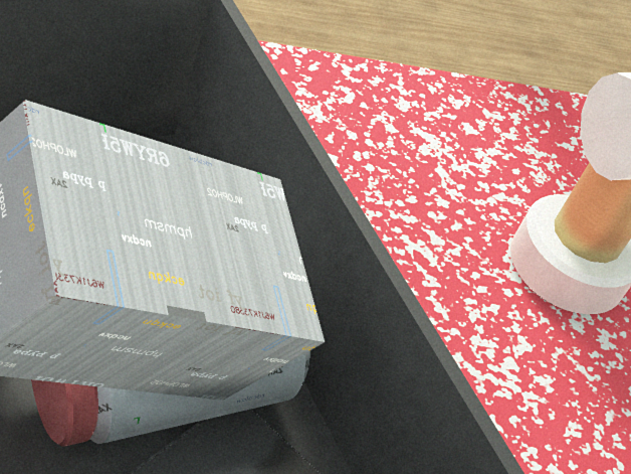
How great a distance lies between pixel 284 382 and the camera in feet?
1.999

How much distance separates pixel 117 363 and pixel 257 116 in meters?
0.214

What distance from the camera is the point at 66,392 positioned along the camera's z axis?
0.552 metres

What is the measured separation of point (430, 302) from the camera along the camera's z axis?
74.9 cm

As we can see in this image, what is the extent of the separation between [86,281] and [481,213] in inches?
16.57

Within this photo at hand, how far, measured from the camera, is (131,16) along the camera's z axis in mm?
691

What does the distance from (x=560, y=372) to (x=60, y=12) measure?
36.7 centimetres

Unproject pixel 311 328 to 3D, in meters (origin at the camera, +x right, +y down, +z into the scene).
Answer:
(-0.002, 0.042, 0.547)

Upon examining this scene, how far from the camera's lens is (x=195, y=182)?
0.533 m

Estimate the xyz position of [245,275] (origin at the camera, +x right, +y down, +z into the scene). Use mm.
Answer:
(-31, 17, 529)

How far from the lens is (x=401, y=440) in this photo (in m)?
0.591

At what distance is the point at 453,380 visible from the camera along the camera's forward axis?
1.792ft

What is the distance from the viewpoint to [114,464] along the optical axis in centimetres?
60.2

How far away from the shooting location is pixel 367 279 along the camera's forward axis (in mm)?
598

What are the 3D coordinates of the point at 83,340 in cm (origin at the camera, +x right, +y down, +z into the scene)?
(-9.3, 4.2, 48.0)
